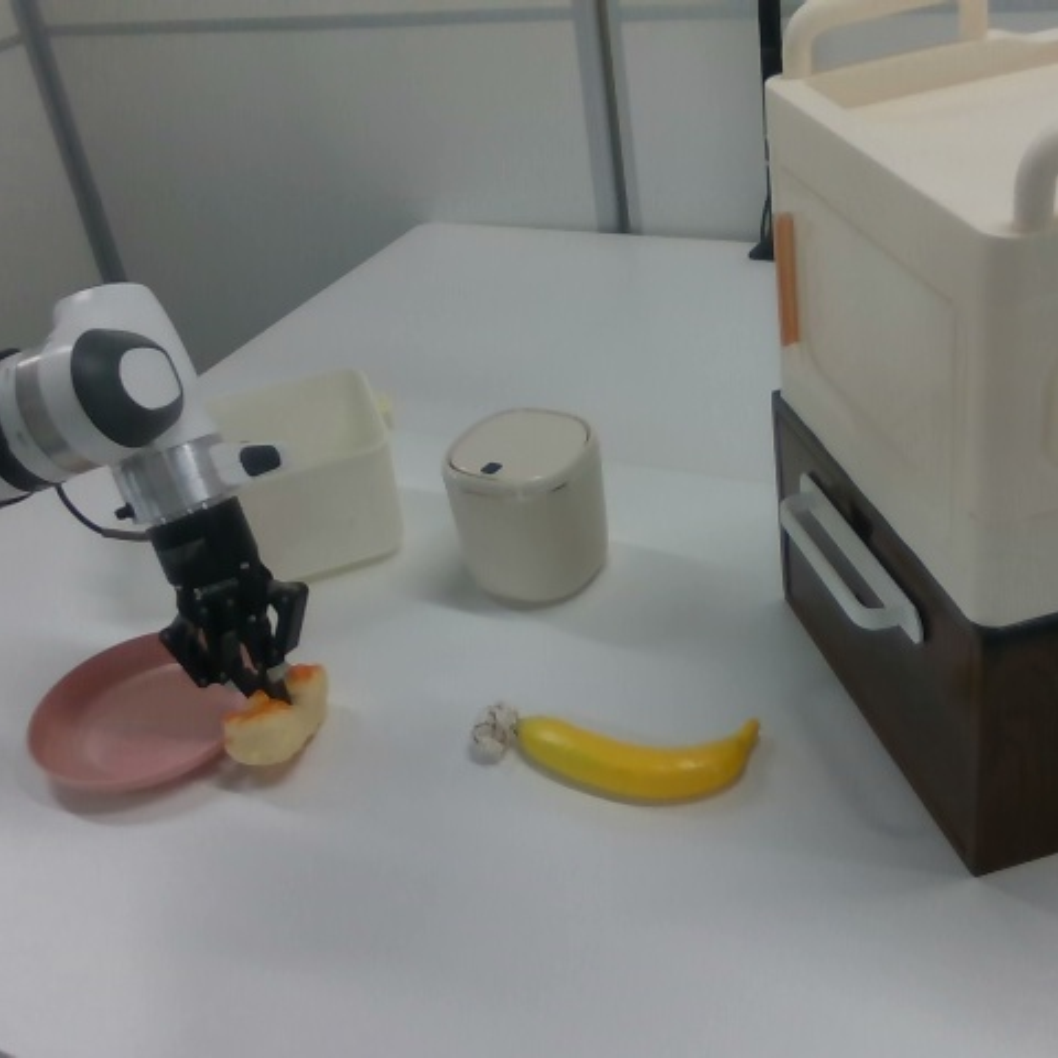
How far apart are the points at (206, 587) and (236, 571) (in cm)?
3.2
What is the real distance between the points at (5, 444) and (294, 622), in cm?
25.7
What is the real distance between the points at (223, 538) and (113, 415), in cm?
15.1
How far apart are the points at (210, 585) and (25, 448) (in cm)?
19.2
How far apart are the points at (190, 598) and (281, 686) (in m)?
0.101
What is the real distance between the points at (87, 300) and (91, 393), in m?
0.112
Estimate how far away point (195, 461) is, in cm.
102.9
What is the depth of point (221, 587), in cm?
106.6
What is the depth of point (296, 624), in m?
1.074
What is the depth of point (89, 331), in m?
0.949
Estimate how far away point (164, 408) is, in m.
0.973
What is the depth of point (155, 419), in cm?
96.6
